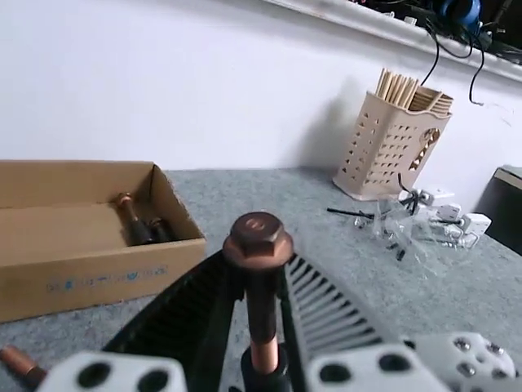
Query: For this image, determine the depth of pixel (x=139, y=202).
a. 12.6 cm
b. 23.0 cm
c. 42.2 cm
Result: c
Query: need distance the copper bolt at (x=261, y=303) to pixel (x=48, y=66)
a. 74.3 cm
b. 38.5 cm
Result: b
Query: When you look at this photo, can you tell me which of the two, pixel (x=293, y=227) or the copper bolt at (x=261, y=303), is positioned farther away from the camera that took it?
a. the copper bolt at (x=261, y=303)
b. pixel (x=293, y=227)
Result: b
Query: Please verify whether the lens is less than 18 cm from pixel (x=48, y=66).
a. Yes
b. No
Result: b
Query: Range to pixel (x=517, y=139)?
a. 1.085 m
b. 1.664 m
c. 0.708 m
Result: a
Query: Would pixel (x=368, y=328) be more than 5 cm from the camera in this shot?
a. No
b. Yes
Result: b
